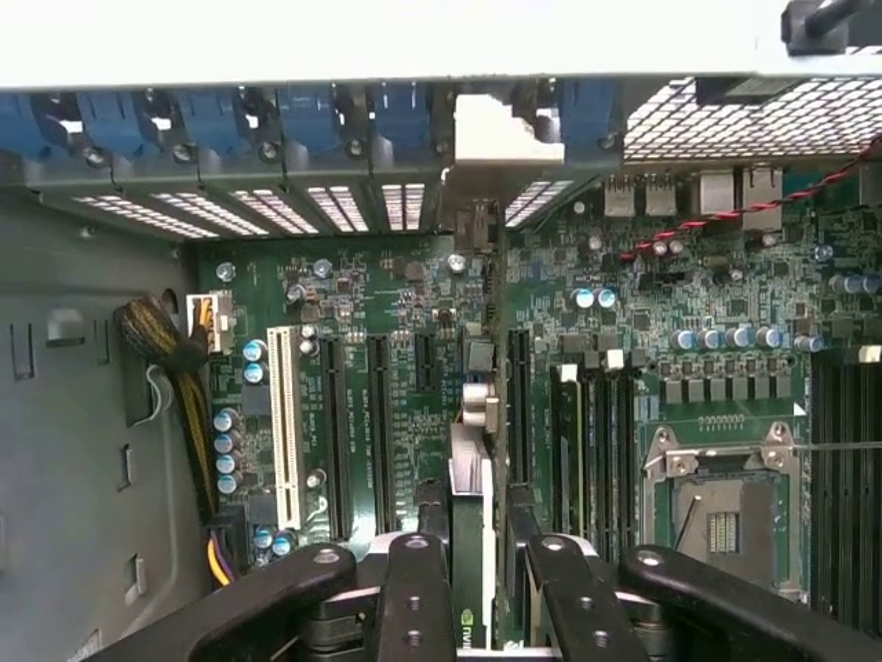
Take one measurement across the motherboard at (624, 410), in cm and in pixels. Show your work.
True span ≈ 30.1 cm
Endpoints: (216, 434), (872, 396)
Apparent span = √((872 - 216)² + (434 - 396)²) = 657 px
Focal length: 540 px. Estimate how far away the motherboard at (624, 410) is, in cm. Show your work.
Depth = focal length · true span / apparent span = 540 · 30.1 / 657 = 24.7 cm
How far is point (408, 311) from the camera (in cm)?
24.0
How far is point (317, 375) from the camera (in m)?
0.239
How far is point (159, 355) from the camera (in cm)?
17.1
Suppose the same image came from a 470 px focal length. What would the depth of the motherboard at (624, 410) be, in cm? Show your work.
Depth = focal length · true span / apparent span = 470 · 30.1 / 657 = 21.5 cm
